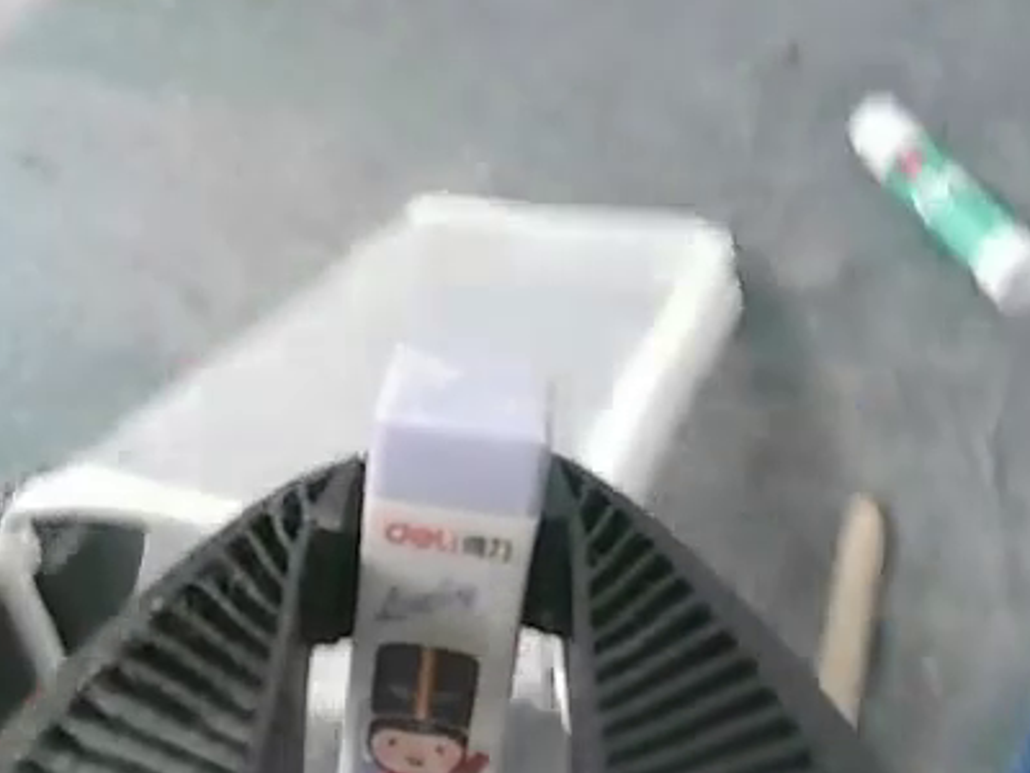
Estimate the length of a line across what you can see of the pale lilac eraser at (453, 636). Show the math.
Physical size ≈ 1.7 cm
Endpoints: (354, 623), (517, 646)
Size in pixels = √((517 - 354)² + (646 - 623)²) = 165 px
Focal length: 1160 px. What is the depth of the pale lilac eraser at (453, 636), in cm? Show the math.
Distance = focal length · physical size / size in pixels = 1160 · 1.7 / 165 = 12.0 cm
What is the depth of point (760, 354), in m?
0.378
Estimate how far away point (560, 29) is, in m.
0.545
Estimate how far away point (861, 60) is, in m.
0.457
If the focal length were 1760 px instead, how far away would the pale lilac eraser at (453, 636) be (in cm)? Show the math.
Distance = focal length · physical size / size in pixels = 1760 · 1.7 / 165 = 18.1 cm
